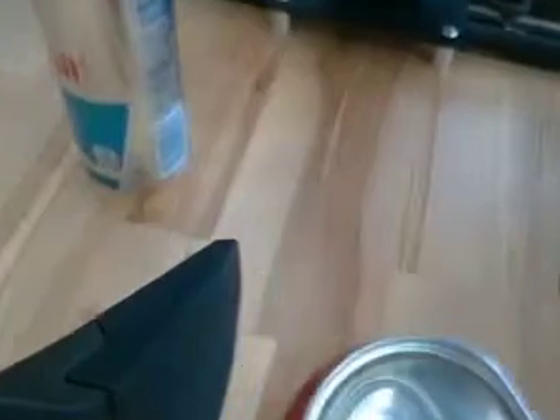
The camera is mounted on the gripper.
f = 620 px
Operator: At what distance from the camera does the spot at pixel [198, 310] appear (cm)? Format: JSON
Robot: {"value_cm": 8.3}
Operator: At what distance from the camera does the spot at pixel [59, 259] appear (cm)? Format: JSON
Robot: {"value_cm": 29.6}
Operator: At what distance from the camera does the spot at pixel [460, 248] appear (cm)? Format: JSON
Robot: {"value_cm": 30.3}
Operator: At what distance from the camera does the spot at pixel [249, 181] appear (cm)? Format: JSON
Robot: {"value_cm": 32.4}
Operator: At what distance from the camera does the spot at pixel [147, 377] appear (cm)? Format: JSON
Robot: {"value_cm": 6.9}
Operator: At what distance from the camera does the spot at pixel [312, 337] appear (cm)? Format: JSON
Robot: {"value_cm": 27.6}
